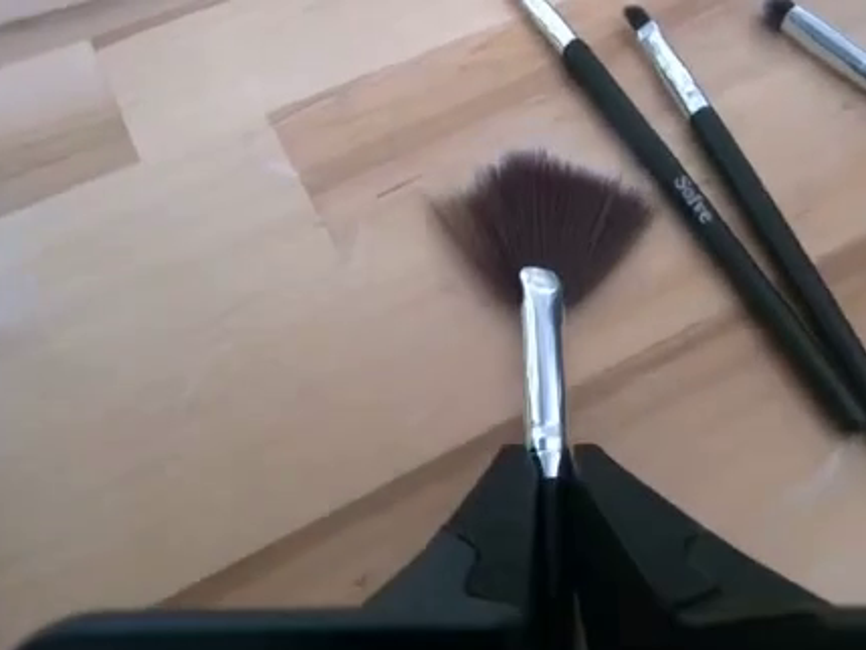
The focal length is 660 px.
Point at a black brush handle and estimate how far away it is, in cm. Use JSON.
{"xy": [770, 311], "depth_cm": 11.3}
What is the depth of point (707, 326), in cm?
11.4
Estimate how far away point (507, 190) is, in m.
0.12
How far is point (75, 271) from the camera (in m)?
0.12
